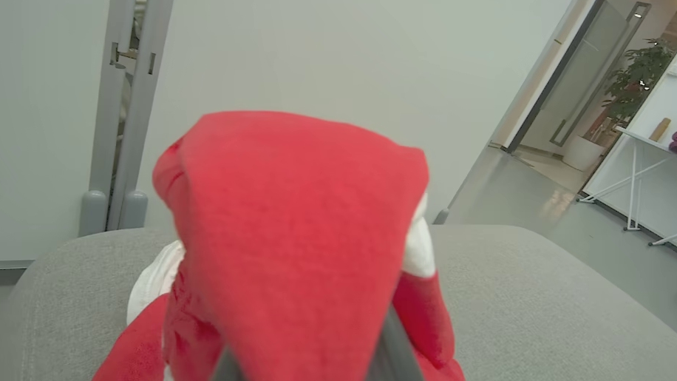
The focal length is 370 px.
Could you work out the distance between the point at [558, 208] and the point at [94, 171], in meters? ~3.436 m
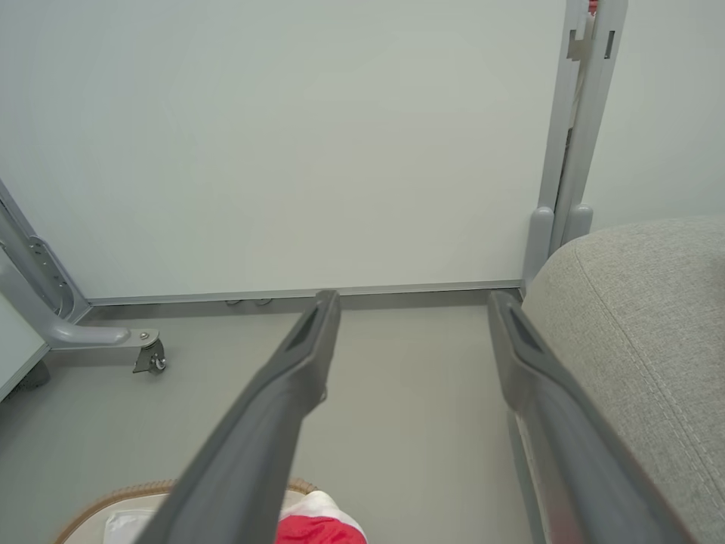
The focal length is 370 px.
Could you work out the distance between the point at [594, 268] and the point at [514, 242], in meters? ~0.348 m
